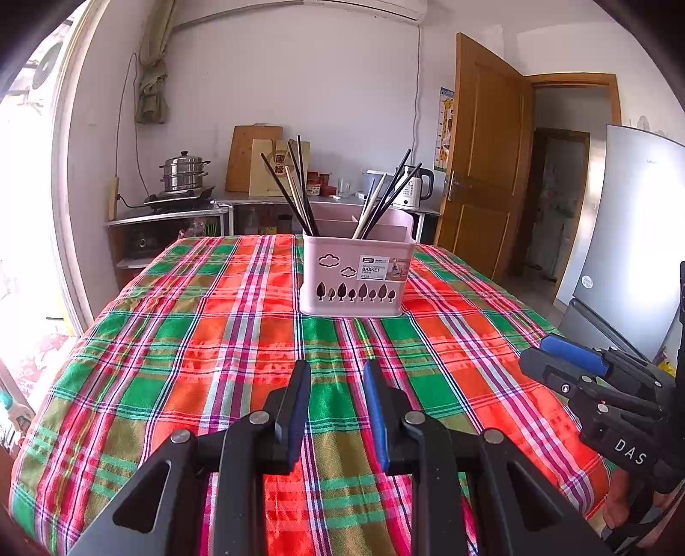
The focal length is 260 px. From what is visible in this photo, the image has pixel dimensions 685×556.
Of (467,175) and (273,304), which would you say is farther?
(467,175)

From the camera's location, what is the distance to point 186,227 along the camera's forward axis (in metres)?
1.195

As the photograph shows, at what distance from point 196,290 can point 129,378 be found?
0.650 feet

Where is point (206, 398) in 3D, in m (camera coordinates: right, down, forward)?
(-0.122, 0.091, 0.207)

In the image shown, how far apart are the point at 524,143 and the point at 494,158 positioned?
1.346 feet

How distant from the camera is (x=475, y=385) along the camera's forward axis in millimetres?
255

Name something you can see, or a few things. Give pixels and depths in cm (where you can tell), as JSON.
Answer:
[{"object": "steamer pot", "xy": [183, 173], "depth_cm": 109.1}, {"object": "plaid tablecloth", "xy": [256, 342], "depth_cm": 28.8}, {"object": "fridge", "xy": [633, 240]}, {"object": "pink plastic utensil basket", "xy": [355, 274], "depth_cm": 33.7}]

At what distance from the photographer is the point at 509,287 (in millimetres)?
2469

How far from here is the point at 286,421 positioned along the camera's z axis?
0.076m

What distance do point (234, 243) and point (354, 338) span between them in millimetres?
422

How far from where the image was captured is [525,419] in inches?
8.16

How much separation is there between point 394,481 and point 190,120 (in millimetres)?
1899

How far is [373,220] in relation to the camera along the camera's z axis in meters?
0.306

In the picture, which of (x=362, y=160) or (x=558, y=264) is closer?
(x=362, y=160)

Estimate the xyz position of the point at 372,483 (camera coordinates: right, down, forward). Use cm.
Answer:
(2.4, 13.6, 15.8)

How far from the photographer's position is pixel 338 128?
142.4 centimetres

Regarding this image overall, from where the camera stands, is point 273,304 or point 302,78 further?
point 302,78

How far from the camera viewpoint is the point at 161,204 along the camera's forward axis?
1.032 meters
